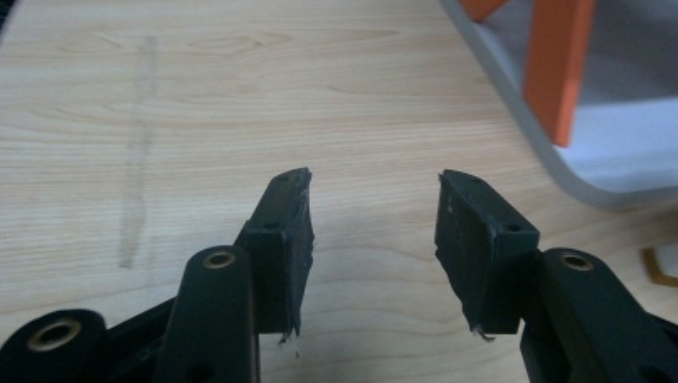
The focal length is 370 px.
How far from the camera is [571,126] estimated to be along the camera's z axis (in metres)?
0.178

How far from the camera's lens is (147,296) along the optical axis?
0.446ft

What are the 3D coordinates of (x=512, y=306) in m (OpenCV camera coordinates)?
(0.037, 0.025, 0.078)

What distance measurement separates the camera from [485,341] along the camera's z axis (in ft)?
0.445

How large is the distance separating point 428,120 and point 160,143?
139 mm

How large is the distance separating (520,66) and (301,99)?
135mm

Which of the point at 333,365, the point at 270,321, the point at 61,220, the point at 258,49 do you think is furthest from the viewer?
the point at 258,49

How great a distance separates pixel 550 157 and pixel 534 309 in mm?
139

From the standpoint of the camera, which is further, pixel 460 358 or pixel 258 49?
pixel 258 49

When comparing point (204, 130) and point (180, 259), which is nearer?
point (180, 259)

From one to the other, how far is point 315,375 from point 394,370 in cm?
2.8

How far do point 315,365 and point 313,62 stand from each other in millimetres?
167

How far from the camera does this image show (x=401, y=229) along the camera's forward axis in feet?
0.528

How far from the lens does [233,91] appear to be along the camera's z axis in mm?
201

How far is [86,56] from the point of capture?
20.8 cm

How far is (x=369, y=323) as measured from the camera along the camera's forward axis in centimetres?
13.7

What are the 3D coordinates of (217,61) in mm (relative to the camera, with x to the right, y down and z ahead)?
(-71, -77, 214)

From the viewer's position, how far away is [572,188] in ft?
0.583

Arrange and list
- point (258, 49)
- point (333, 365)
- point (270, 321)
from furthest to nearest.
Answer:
point (258, 49) → point (333, 365) → point (270, 321)

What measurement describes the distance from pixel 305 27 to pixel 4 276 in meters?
0.202

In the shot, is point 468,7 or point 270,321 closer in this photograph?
point 270,321

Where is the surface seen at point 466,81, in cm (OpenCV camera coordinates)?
(7.9, -6.8, 22.3)

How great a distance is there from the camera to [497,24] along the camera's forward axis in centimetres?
24.2
